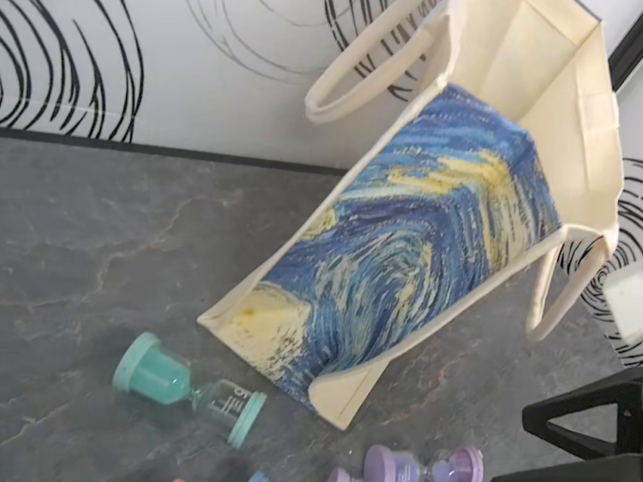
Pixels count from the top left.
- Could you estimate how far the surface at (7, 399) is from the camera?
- around 39.2 centimetres
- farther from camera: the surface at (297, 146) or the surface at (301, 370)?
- the surface at (297, 146)
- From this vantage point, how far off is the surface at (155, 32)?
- around 57.5 centimetres
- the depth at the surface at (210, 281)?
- around 51.5 centimetres
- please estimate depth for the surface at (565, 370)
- around 60.8 centimetres
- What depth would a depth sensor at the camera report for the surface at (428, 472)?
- around 43.3 centimetres
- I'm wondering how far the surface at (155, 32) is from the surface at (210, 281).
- around 23.3 centimetres
